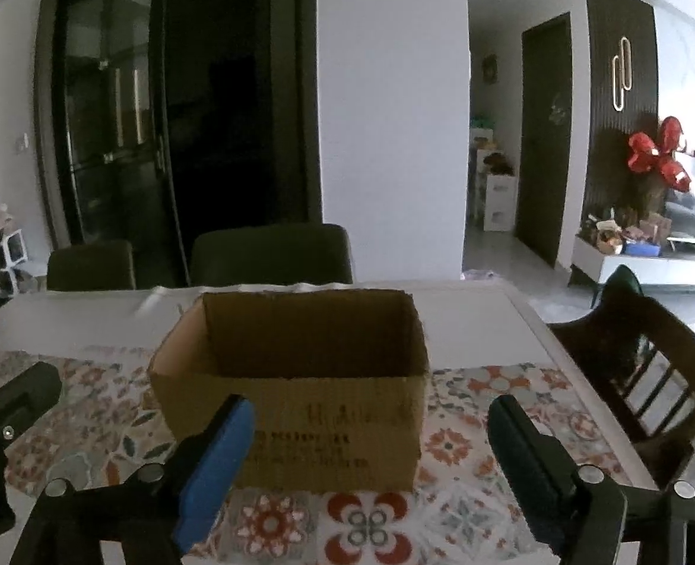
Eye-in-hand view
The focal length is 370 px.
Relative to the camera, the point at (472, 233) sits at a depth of 347.5 cm.
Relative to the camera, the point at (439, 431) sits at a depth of 38.7 cm.
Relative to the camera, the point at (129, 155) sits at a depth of 150.6 cm.
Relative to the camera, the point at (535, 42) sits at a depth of 244.7 cm.
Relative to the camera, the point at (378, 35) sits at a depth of 118.3 cm.
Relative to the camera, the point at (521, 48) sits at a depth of 270.6 cm.
